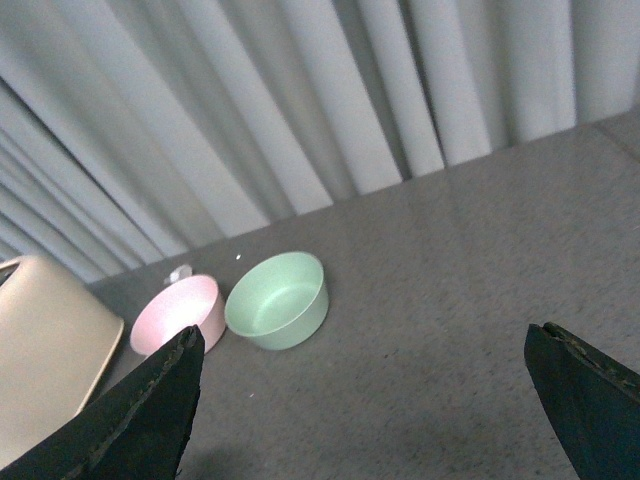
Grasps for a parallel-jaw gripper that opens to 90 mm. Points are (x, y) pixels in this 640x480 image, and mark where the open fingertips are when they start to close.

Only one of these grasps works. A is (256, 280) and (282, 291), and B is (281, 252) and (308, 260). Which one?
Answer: A

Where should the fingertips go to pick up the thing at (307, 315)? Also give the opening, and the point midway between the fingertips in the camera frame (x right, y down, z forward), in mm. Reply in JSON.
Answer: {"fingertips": [[275, 307], [347, 290]], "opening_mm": 88, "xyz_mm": [-12, 60, 446]}

